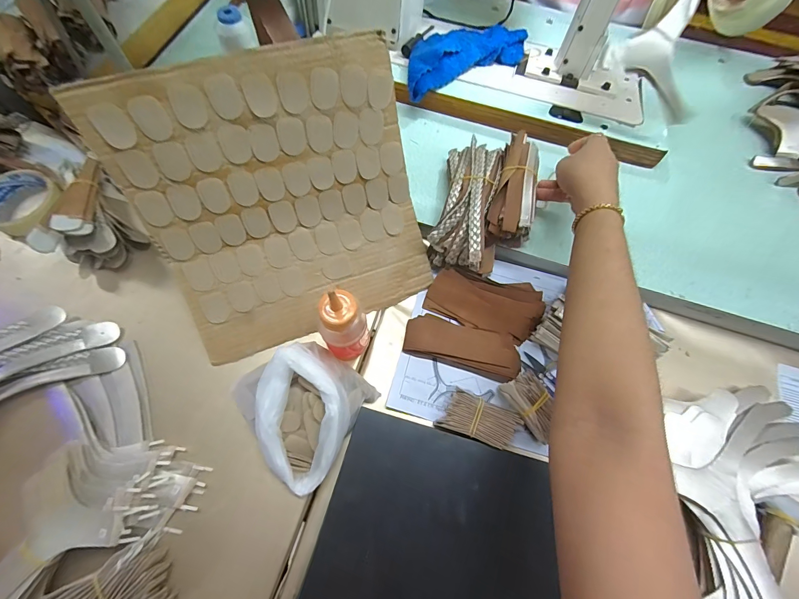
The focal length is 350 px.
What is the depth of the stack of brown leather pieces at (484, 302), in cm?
42.6
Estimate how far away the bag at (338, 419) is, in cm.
36.0
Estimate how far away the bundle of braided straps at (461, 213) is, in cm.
43.3
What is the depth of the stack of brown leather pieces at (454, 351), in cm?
40.6
